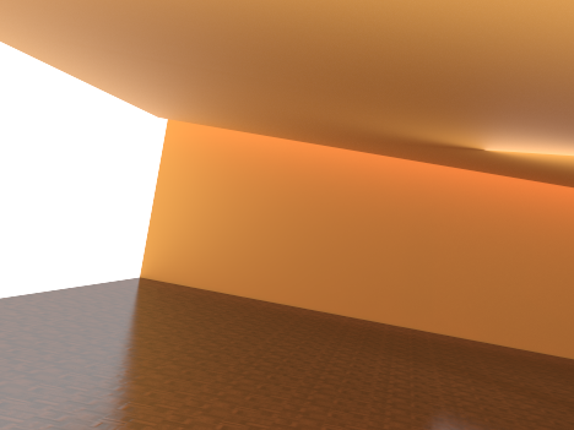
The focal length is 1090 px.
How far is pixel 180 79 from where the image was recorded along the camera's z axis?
7253 mm

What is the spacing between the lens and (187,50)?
5.81 m

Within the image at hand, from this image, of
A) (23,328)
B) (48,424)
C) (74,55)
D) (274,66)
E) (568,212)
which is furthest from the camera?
(568,212)

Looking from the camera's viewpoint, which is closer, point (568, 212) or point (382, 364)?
point (382, 364)

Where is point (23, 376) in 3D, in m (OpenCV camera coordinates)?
(-1.21, 0.74, 4.95)

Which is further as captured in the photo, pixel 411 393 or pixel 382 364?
pixel 382 364

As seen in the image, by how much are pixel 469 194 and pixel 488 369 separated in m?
2.97

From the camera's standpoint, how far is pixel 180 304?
9609 mm

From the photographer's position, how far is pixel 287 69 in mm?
5843

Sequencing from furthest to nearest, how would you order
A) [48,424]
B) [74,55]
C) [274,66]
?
[74,55] > [274,66] > [48,424]

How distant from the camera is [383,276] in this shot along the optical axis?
11.5 metres

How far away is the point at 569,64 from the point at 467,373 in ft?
14.5

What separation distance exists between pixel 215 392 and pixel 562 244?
22.0 ft

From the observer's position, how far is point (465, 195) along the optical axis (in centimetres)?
1141

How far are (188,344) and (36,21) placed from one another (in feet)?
7.86

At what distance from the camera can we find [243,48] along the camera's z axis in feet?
17.6

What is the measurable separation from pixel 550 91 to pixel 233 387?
220cm

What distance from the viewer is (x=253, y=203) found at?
11.6 metres

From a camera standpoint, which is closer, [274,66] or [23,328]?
[274,66]

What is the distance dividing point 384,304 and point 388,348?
8.03 feet

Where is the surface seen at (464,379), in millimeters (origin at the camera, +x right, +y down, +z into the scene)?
(1280, 1189, 7879)

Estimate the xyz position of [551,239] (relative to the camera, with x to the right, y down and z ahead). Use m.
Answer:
(2.73, 0.25, 11.31)

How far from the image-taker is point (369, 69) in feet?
17.5
